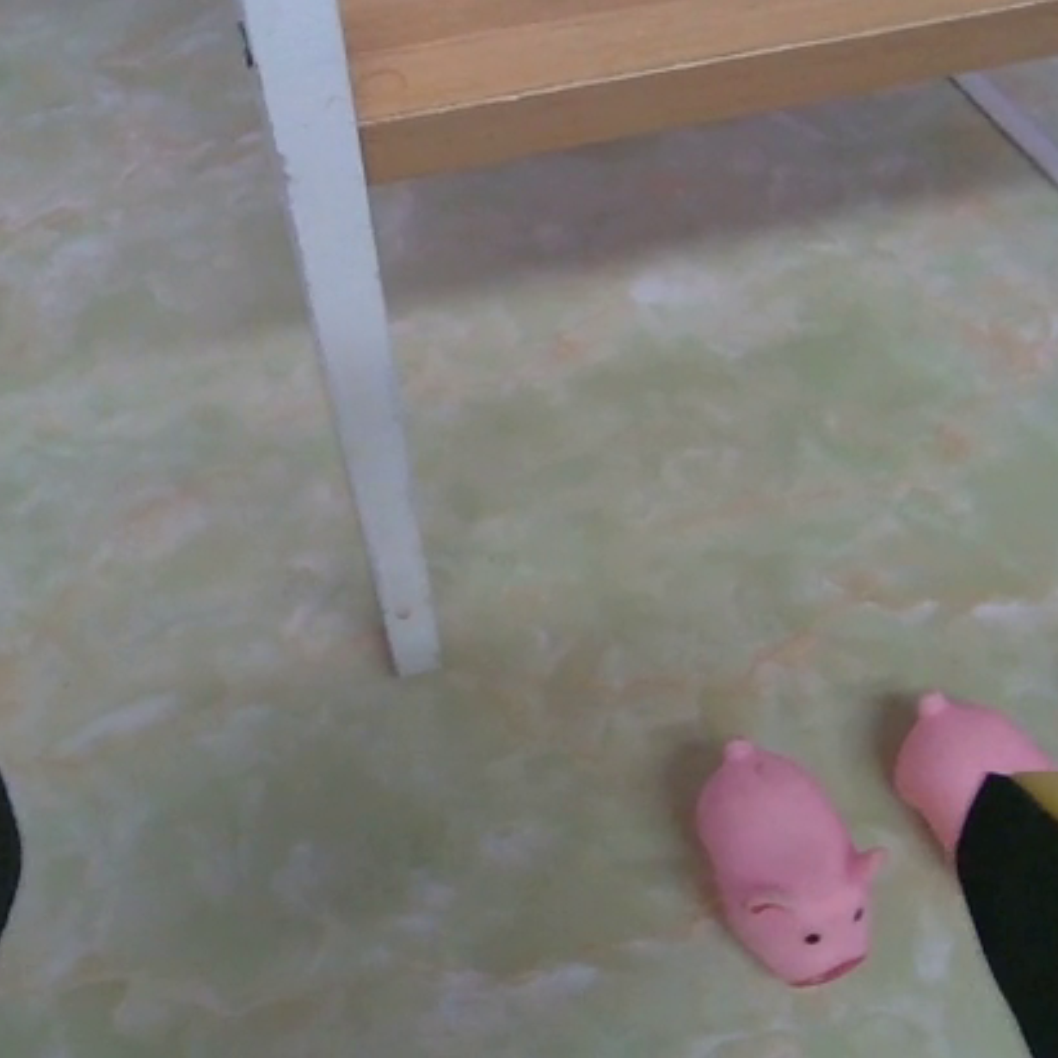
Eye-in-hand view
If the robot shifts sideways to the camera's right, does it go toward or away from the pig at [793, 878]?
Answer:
Toward.
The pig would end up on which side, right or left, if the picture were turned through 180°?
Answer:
Left.
